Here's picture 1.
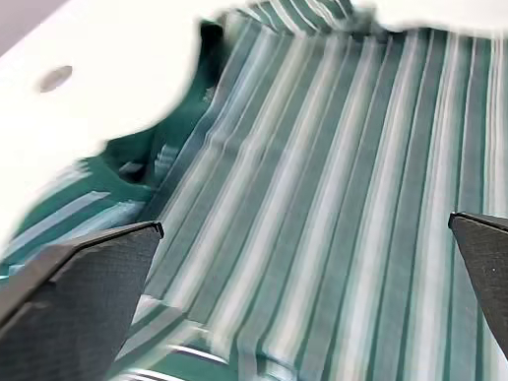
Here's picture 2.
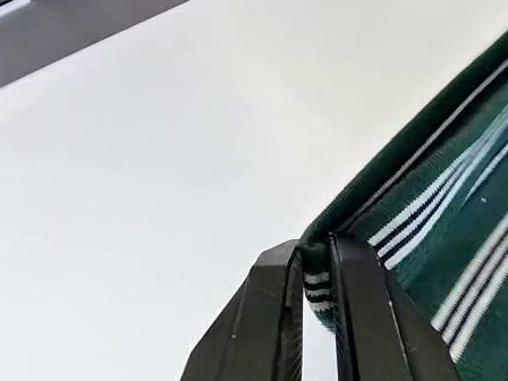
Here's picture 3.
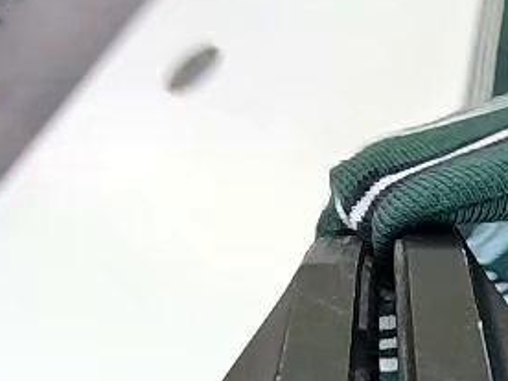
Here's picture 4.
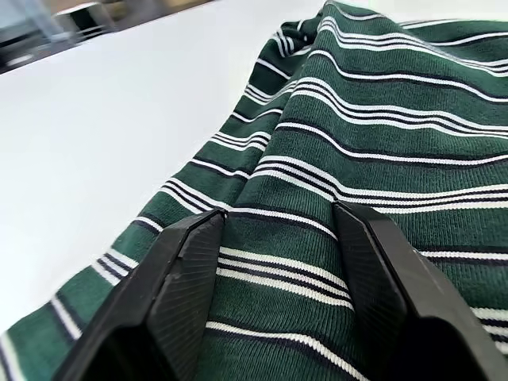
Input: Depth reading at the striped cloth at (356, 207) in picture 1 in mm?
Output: 209
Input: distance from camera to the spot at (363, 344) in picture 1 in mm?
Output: 162
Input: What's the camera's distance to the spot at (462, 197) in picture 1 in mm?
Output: 192
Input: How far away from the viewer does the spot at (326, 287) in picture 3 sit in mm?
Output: 74
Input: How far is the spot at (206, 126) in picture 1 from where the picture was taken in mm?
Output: 291
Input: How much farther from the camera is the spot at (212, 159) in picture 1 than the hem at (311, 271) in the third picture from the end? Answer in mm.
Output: 173
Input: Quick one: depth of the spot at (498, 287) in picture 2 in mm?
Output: 134
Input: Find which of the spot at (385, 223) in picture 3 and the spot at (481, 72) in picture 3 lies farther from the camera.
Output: spot at (481, 72) in picture 3
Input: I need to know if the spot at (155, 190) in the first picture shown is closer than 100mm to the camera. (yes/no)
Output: No.
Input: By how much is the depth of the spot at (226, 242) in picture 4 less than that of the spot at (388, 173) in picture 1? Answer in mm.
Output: 119
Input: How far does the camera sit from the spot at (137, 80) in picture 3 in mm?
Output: 509
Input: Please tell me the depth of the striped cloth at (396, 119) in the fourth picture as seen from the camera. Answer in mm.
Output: 117
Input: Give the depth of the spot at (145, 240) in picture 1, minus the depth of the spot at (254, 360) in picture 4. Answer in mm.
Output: 26
